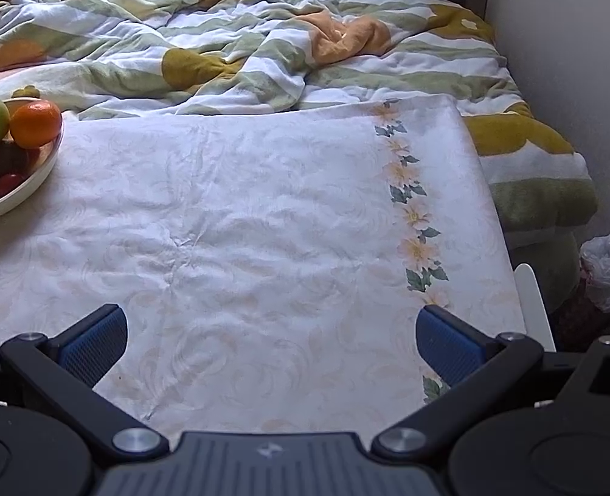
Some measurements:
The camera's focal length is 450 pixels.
The photo places the surface at (x=505, y=145) at a depth of 24.5 inches.
From the lens, the surface at (x=328, y=294) is about 14.0 inches away.
Between the surface at (x=165, y=423) and the surface at (x=296, y=266), the lens is nearest to the surface at (x=165, y=423).
From the camera's viewpoint, the closer of the surface at (x=142, y=148) and the surface at (x=503, y=211) is the surface at (x=142, y=148).
The camera sees the surface at (x=402, y=415) at a depth of 11.7 inches.
A string stretched from the surface at (x=296, y=266) to the surface at (x=328, y=294) would measure 1.4 inches.
The surface at (x=505, y=145) lies at a distance from the surface at (x=142, y=148) of about 20.0 inches.
